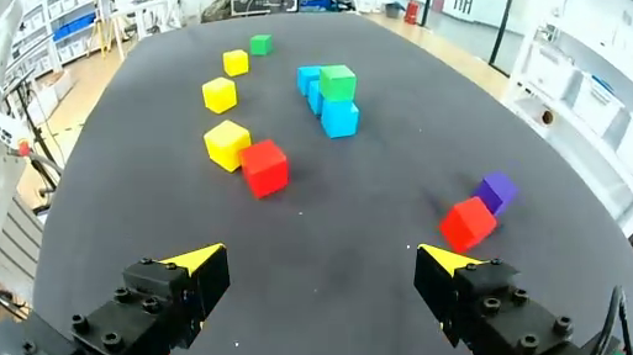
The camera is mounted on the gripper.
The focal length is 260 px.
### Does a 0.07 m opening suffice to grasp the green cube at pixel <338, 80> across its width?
yes

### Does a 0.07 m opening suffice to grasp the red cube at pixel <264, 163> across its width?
yes

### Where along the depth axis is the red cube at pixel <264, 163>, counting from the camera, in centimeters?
roughly 19.1 cm

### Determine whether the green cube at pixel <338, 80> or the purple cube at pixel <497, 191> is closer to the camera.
the purple cube

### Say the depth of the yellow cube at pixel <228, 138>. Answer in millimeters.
roughly 208 mm

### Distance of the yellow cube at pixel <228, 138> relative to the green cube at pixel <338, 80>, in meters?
roughly 0.116 m

